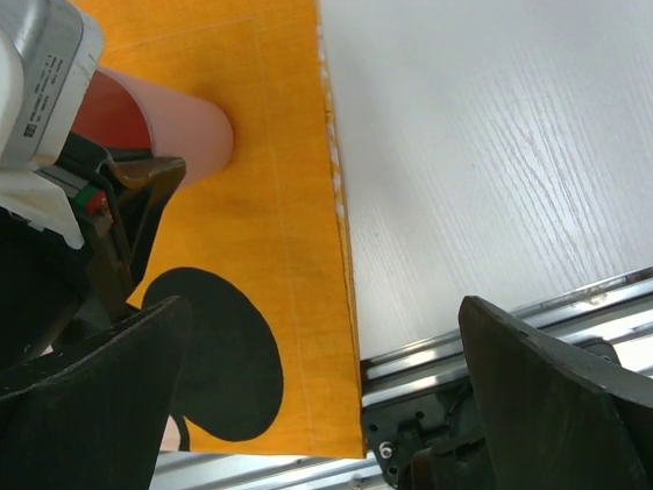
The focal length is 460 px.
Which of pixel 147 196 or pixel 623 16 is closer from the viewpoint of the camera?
pixel 147 196

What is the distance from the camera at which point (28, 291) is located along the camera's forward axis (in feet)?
0.486

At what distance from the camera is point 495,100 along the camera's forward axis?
0.310m

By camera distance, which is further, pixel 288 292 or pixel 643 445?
pixel 288 292

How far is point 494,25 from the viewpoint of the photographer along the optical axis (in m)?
0.301

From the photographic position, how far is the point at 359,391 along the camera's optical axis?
0.375 m

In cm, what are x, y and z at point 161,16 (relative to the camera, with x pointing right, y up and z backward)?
(-13.0, 18.0, -35.6)

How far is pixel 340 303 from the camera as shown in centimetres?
36.5

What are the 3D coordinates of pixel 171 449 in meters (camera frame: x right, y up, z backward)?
(-0.148, -0.196, -0.439)

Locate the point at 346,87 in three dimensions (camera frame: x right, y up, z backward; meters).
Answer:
(0.015, 0.116, -0.333)

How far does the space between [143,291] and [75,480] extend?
0.346 m

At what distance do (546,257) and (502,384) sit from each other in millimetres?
239

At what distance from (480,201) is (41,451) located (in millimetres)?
304

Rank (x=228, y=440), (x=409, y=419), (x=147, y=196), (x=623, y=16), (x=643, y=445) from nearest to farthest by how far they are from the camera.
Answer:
(x=643, y=445) < (x=147, y=196) < (x=623, y=16) < (x=409, y=419) < (x=228, y=440)

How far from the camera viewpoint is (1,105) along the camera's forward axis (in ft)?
0.304

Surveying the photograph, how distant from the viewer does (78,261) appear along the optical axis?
0.475 feet

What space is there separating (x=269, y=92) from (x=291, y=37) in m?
0.043

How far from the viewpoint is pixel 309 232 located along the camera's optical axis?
36.0 centimetres

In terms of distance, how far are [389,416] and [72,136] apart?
315 mm

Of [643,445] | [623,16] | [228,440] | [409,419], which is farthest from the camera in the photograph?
[228,440]

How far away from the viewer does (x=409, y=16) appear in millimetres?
313

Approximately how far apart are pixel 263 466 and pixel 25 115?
39.0cm
